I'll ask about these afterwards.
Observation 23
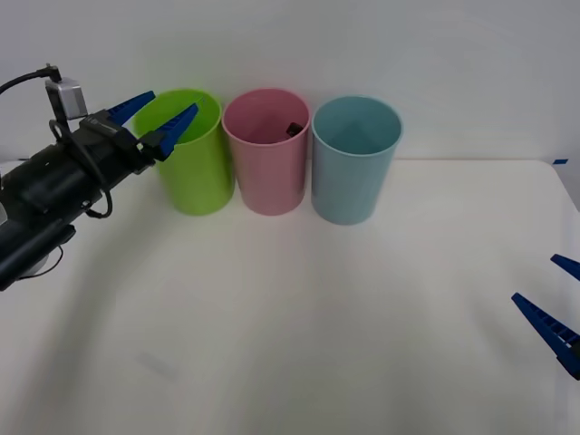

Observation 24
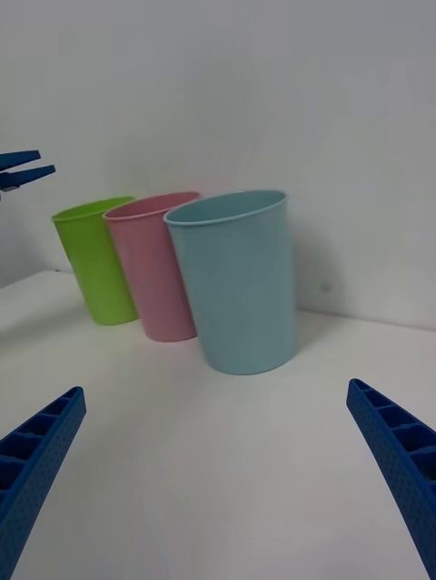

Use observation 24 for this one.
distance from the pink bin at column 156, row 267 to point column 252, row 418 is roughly 259 mm
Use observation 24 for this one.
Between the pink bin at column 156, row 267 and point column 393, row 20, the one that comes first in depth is point column 393, row 20.
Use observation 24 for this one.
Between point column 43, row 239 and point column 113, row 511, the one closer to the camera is point column 113, row 511.
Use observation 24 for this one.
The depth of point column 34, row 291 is 989 mm.
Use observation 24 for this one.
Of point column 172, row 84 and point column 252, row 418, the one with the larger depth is point column 172, row 84.
